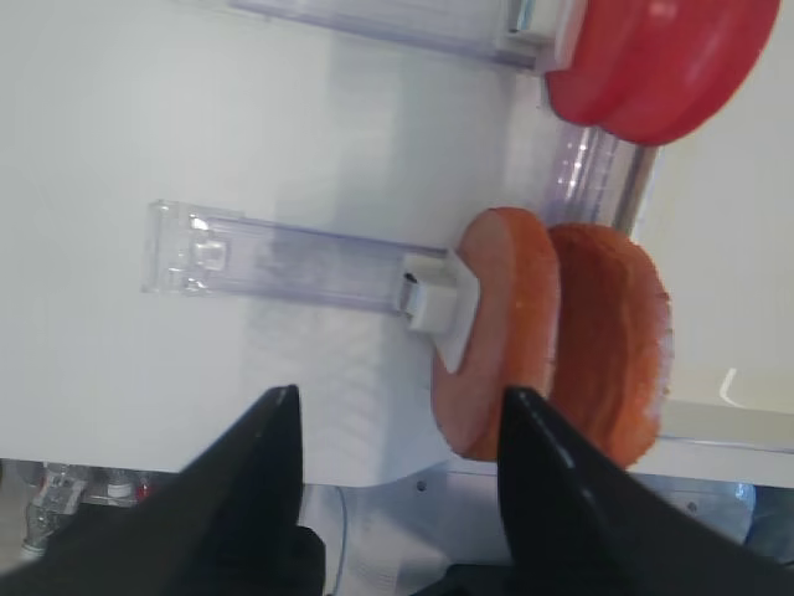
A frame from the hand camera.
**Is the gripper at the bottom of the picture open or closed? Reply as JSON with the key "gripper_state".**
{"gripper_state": "open"}

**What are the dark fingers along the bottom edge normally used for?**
Grasping and picking up objects

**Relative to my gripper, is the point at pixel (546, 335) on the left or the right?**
Right

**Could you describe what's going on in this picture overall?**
Two dark gripper fingers reach in from the bottom over a white surface. Ahead of them are two rounded orange pieces, one joined to a white block on a clear plastic strip, and a rounded red piece sits at the top right with another clear strip. Part of a cluttered area with clear plastic items shows beyond the lower edge of the surface.

